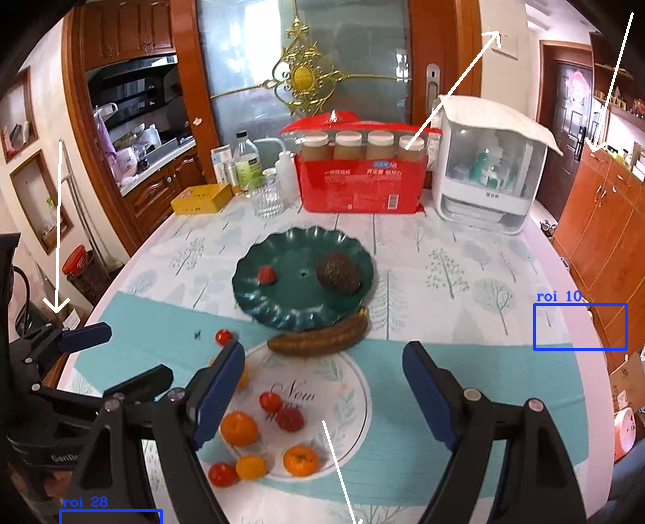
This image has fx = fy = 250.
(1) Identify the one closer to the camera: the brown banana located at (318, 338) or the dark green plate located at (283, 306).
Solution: the brown banana
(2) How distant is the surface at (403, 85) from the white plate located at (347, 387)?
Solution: 0.704 metres
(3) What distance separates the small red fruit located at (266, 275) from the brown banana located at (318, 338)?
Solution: 0.157 metres
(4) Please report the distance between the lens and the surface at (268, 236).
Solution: 0.484 metres
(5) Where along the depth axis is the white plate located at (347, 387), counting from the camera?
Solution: 0.293 metres
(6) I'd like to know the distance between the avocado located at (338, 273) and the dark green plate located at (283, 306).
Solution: 0.105 metres
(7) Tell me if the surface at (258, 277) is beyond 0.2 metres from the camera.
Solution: yes
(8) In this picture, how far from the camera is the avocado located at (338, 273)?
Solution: 0.366 metres
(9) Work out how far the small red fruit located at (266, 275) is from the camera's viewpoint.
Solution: 0.408 metres
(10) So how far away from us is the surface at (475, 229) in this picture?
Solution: 0.505 metres
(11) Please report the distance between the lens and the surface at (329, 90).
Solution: 0.532 metres
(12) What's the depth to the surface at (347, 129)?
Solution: 0.439 metres
